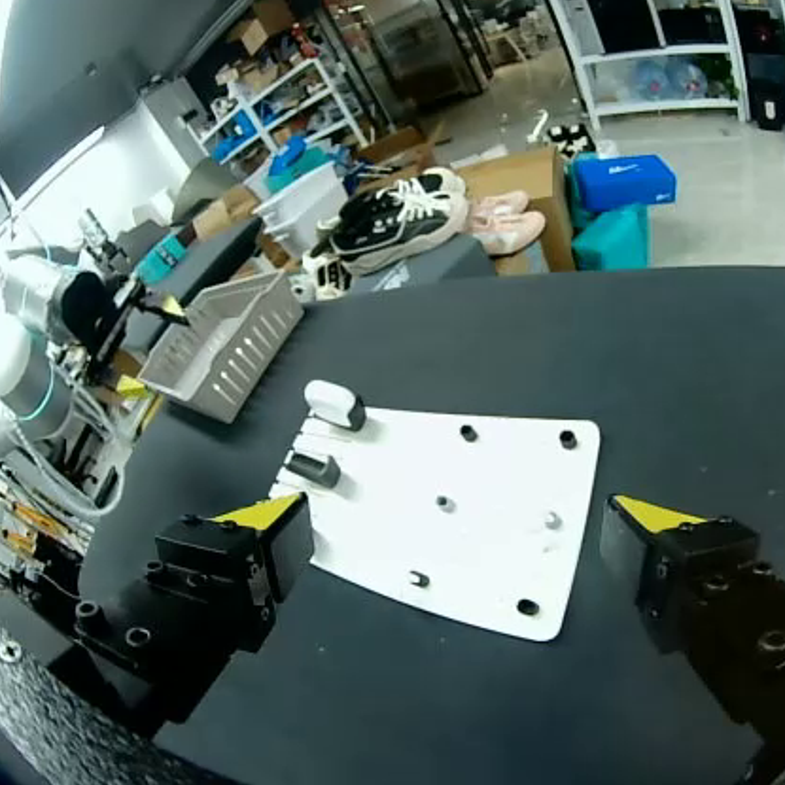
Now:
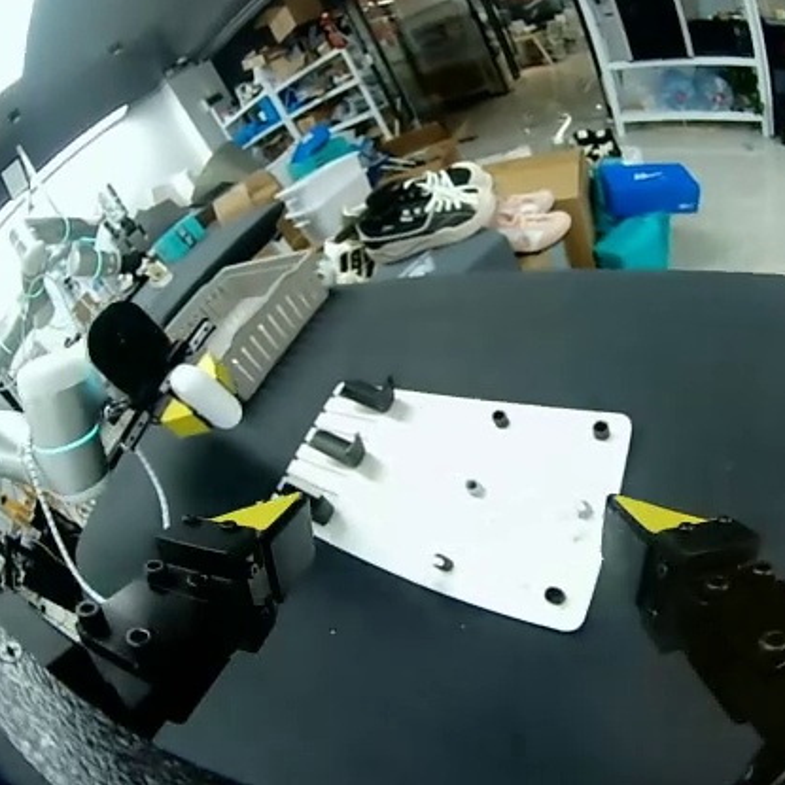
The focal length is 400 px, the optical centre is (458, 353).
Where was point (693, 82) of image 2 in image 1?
[666, 71]
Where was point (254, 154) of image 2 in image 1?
[232, 168]
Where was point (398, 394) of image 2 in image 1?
[369, 412]
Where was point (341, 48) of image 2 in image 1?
[313, 57]
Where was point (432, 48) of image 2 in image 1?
[404, 52]
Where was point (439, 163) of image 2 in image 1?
[415, 168]
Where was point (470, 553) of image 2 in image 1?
[444, 569]
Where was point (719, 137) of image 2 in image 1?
[695, 124]
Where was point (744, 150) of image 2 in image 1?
[720, 136]
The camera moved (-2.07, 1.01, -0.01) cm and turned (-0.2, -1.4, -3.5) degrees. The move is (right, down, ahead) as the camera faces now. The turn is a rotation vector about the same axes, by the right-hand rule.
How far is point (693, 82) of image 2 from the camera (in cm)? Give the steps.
Match in image 1: (666, 71)
Lens distortion: too large to triangulate
Depth: about 198.3 cm
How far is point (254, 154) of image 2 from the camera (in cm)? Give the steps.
Match in image 1: (232, 168)
Lens distortion: too large to triangulate
Depth: about 386.4 cm
